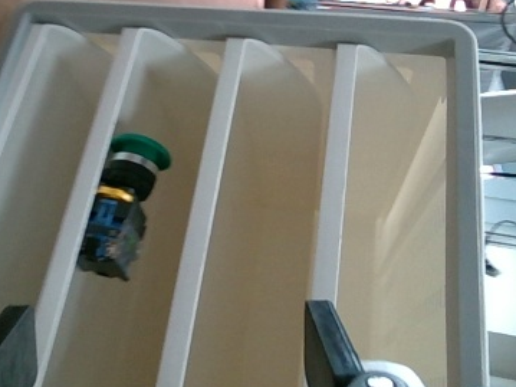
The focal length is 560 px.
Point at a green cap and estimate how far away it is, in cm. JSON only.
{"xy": [134, 143], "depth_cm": 32.8}
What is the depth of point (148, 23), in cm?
35.6
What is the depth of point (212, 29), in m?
0.350
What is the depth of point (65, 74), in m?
0.365
